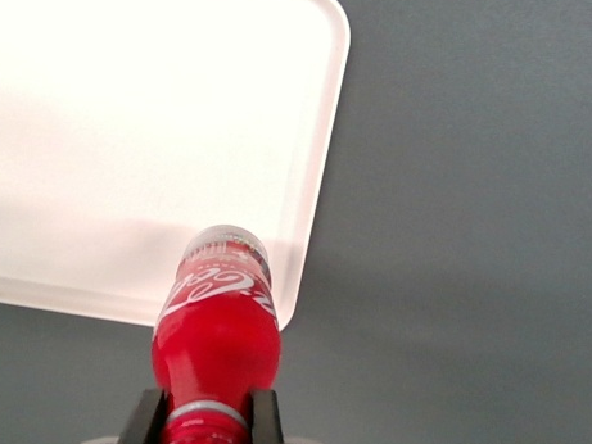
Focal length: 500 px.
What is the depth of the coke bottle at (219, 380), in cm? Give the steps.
Actual span ~ 4.1 cm
Edge pixels: (155, 379), (272, 381)
Span in the image = sqrt((272 - 155)**2 + (381 - 379)**2) = 117 px
Distance = focal length * actual span / span in the image = 500 * 4.1 / 117 = 17.5 cm
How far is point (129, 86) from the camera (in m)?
0.360
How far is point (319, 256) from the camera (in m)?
0.398
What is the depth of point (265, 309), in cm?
19.4
